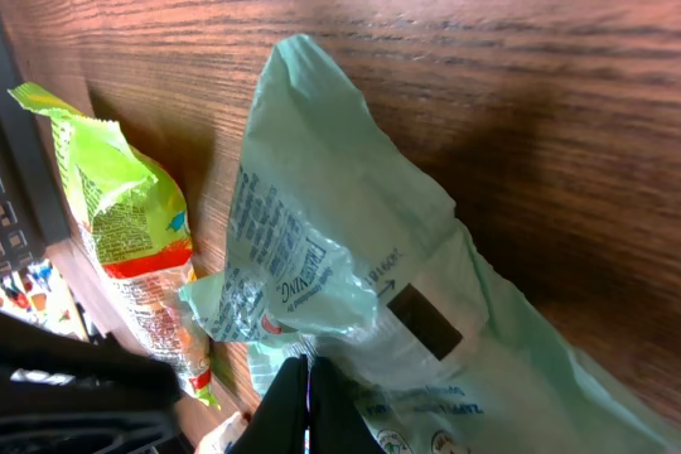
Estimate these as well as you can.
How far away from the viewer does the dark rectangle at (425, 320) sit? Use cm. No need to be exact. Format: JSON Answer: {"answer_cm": 7}
